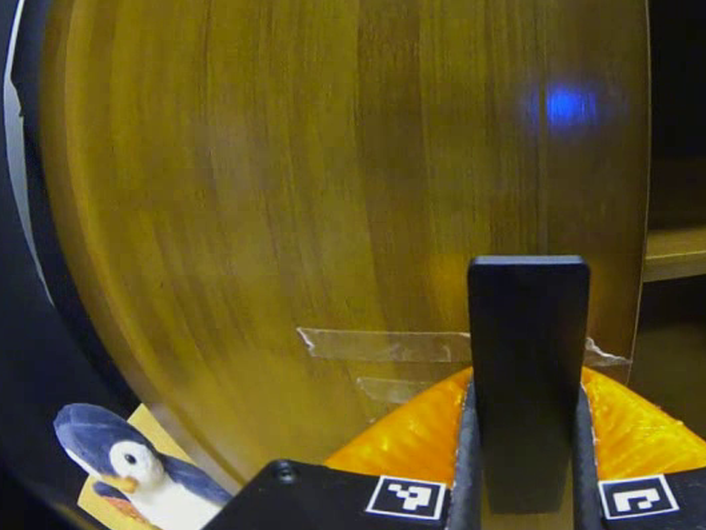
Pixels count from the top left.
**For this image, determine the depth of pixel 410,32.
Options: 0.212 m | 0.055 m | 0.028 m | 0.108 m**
0.108 m

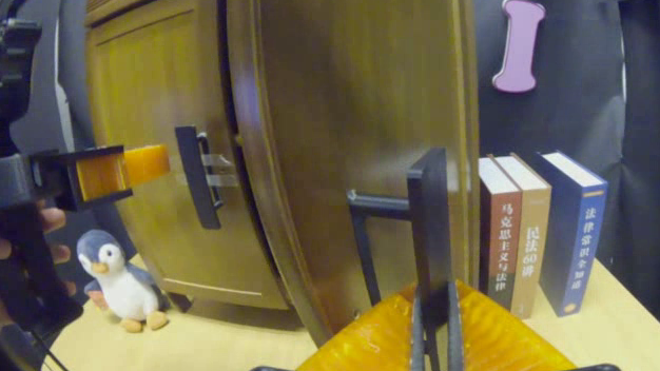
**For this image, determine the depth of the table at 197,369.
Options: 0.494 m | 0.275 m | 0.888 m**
0.494 m

